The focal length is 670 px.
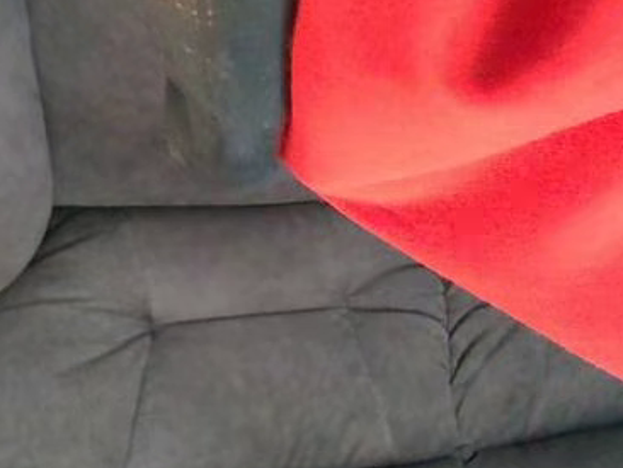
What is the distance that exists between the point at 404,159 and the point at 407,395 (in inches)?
31.14

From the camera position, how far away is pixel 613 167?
8.0 centimetres

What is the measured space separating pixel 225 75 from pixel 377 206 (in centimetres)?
3.1

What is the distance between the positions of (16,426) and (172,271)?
21.6cm

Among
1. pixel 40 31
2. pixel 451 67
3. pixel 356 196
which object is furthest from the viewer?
pixel 40 31

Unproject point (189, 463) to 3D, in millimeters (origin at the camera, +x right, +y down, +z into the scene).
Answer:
(-128, 241, 704)

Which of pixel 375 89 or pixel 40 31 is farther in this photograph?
pixel 40 31

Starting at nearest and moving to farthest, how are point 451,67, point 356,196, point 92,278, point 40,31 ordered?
point 451,67 < point 356,196 < point 40,31 < point 92,278

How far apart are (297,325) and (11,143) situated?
1.288ft

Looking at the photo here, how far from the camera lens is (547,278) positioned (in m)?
0.093

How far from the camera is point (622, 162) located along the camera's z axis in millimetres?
79

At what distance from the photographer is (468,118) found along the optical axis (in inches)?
2.54

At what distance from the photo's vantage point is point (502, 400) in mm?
884

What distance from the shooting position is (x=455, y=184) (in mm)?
83

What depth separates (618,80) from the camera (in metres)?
0.062

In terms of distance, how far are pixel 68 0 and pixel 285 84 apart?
1.451ft

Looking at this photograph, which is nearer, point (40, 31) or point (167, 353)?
point (40, 31)

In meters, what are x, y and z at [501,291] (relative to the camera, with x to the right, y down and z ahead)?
(0.026, 0.008, 0.094)

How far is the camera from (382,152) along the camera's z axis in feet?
0.234

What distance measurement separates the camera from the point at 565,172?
81 millimetres

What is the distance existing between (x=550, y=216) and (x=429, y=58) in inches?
1.34

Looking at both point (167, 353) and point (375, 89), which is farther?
point (167, 353)

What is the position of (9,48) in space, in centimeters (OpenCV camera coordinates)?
(-20.4, -12.5, 43.3)
